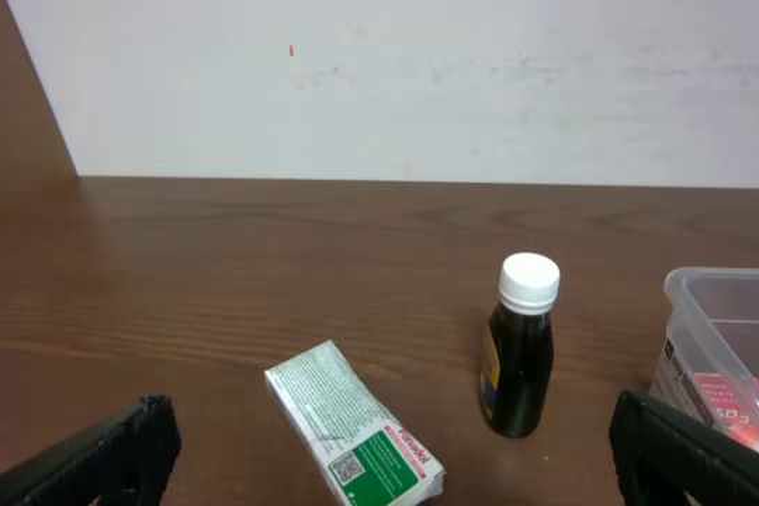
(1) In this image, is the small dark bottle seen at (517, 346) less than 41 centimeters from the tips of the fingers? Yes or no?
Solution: Yes
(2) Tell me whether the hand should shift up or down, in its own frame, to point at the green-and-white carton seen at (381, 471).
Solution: Down
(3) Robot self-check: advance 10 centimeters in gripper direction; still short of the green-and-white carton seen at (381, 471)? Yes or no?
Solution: No
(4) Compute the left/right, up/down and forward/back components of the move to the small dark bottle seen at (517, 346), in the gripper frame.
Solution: Right: 7.2 centimeters, then down: 7.9 centimeters, then forward: 12.6 centimeters
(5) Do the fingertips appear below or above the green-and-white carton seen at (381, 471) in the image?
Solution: Above
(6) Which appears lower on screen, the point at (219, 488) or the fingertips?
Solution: The point at (219, 488)
